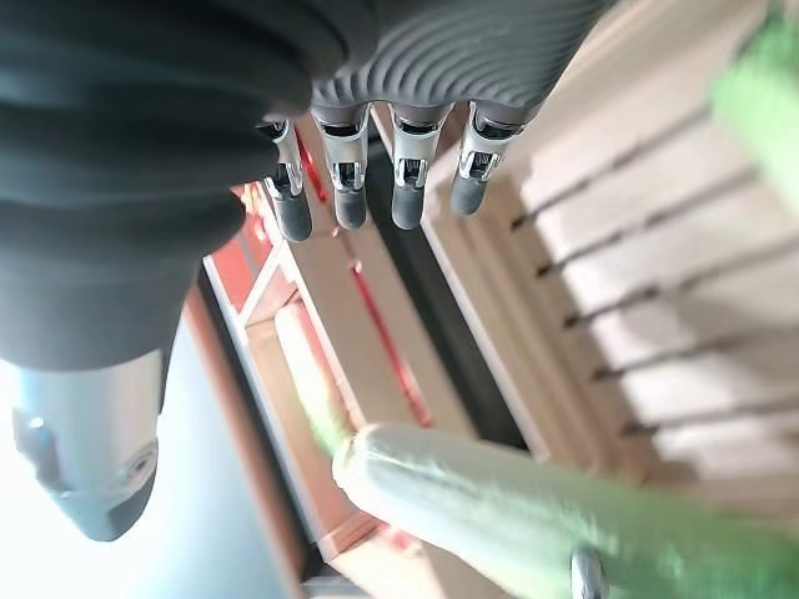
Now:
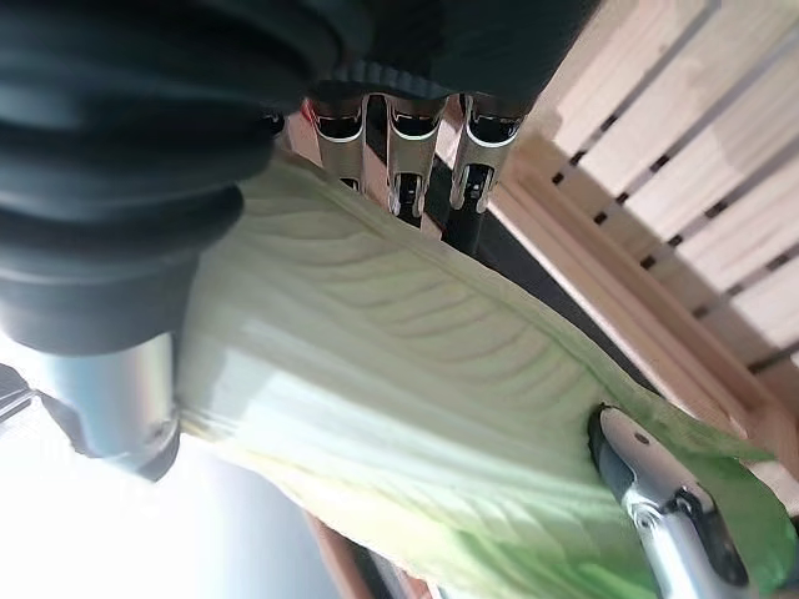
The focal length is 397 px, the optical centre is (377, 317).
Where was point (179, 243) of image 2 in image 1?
on the gripper
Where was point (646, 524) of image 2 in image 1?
out of view
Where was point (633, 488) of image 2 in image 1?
out of view
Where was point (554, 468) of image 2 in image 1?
out of view
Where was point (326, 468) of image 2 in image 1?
out of view
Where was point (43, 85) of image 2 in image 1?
on the gripper
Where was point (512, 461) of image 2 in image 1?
out of view
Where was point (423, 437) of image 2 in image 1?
out of view
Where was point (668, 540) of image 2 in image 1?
out of view
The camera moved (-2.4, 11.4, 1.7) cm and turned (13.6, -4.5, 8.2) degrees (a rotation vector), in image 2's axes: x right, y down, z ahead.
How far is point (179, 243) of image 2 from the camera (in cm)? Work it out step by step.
Same point in image 1: it moves with the camera, so can't triangulate
Estimated depth ≈ 6.2 cm
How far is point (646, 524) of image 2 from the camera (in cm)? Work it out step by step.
Same point in image 1: out of view, so can't triangulate
Estimated depth ≈ 10.2 cm
